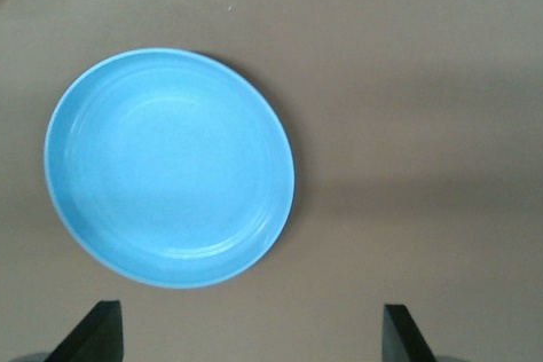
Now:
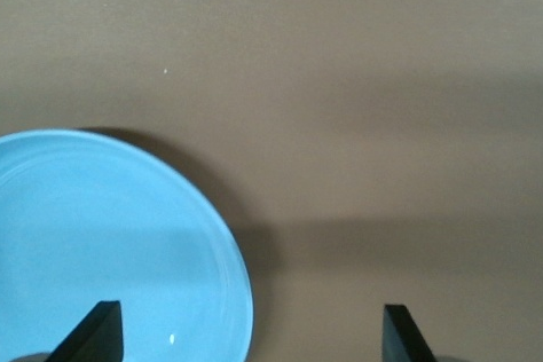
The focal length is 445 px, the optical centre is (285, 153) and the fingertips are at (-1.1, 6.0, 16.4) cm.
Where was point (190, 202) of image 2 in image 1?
[253, 107]
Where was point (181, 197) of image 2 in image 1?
[246, 104]
